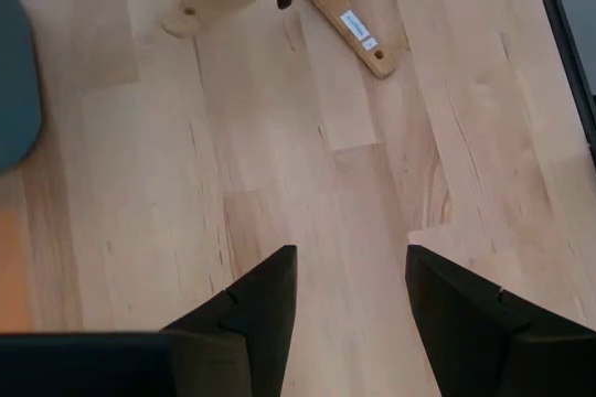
Operator: The labelled handle near (363, 41): lateral and vertical shift needed to align the TCP (inches)?
Robot: Shift it 1.0 inches right and 3.2 inches up.
Operator: Tell me how much farther the gripper must advance to line up with the labelled handle near (363, 41). Give it in inches.
Robot: Close to 9.3 inches.
